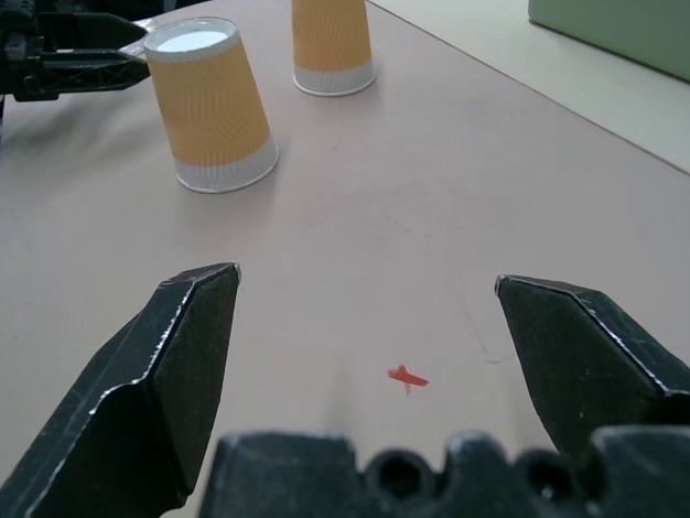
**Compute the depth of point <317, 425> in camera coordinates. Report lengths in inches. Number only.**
6.6

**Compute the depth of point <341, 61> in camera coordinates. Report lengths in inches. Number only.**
13.3

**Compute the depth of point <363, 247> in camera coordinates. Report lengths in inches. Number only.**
9.3

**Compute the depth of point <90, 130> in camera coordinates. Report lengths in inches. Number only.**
13.4

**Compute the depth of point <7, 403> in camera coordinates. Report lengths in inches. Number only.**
7.2

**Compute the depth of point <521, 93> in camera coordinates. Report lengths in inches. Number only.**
13.8

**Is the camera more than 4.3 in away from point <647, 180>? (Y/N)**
Y

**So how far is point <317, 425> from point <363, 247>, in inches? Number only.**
4.0

